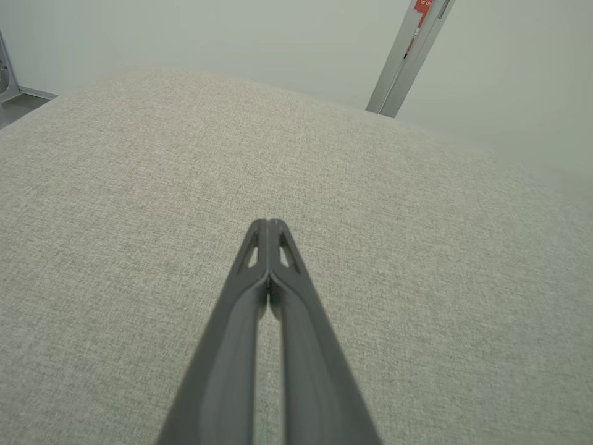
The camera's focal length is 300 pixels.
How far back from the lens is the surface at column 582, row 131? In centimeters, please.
70.8 centimeters
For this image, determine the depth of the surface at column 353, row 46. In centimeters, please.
64.1 centimeters
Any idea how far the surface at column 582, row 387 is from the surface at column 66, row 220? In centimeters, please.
33.0 centimeters
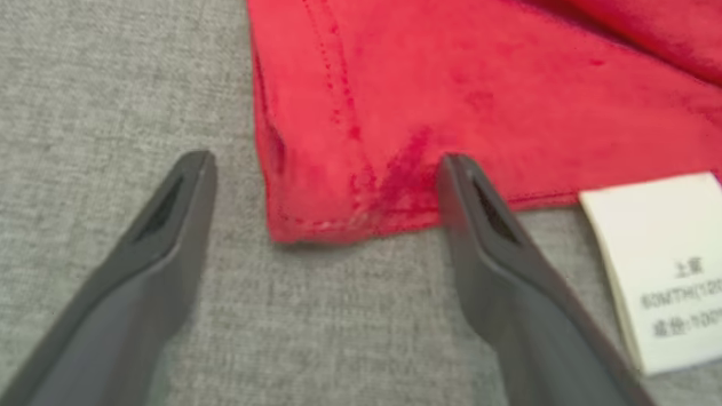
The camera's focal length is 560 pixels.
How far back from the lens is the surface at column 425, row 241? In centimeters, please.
10.2 centimeters
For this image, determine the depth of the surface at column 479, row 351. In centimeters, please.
9.5 centimeters
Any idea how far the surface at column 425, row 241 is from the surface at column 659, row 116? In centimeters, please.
5.8 centimeters
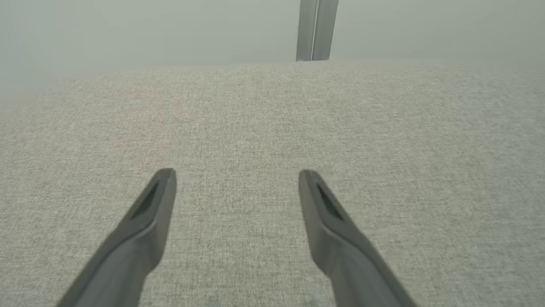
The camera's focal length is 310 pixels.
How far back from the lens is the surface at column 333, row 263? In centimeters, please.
7.9 centimeters
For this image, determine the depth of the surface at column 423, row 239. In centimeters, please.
17.6 centimeters
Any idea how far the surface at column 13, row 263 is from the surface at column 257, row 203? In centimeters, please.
14.5 centimeters
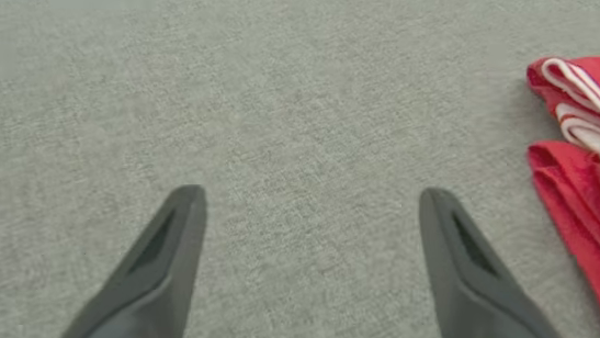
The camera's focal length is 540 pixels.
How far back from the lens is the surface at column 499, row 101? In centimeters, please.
23.0 centimeters
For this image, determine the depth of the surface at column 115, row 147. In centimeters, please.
19.3 centimeters
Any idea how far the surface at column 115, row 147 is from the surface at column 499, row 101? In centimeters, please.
15.8 centimeters
